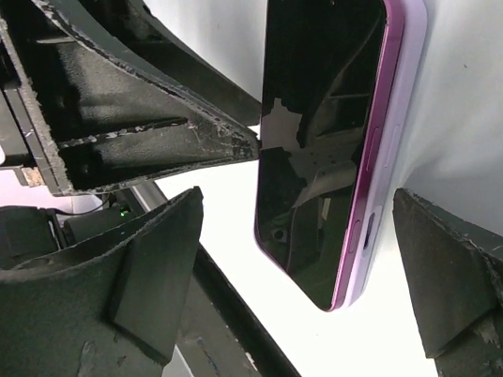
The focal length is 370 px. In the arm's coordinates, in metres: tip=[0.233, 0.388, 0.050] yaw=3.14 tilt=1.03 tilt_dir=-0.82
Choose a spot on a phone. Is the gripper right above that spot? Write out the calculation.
Phone: at (337, 79)
Where the gripper would land: (322, 188)
Gap right in the picture ≈ 0.011 m
Gap up in the picture ≈ 0.047 m
Picture right, in the arm's axes = (cos(yaw), sin(yaw)) = (cos(3.14), sin(3.14)) = (-1.000, 0.002)
Picture up, in the arm's axes = (-sin(yaw), cos(yaw)) = (-0.002, -1.000)
Move = gap right * picture right + gap up * picture up = 0.011 * (-1.000, 0.002) + 0.047 * (-0.002, -1.000) = (-0.011, -0.047) m
Target = tip + move = (0.233, 0.388) + (-0.011, -0.047) = (0.222, 0.341) m
Distance to move = sqrt((-0.011)^2 + (-0.047)^2) = 0.048 m
Lined up (within 0.02 m)? 0.048 >= 0.02, so no
